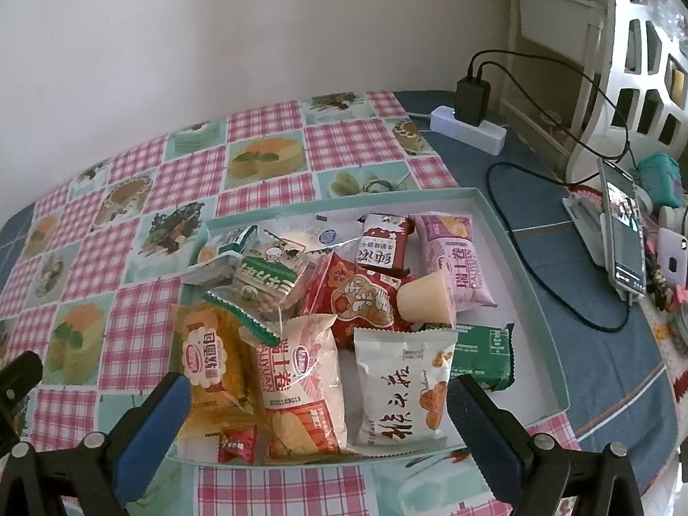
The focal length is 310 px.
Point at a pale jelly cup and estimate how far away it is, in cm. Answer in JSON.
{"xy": [426, 302], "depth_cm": 18.7}
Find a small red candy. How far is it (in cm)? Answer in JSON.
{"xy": [239, 443], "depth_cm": 18.4}
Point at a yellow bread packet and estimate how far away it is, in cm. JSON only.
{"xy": [211, 372], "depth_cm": 18.9}
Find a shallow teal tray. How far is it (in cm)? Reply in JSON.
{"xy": [519, 351], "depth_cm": 20.5}
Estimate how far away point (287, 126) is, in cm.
44.2
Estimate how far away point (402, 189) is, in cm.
33.6
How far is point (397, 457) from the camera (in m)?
0.167
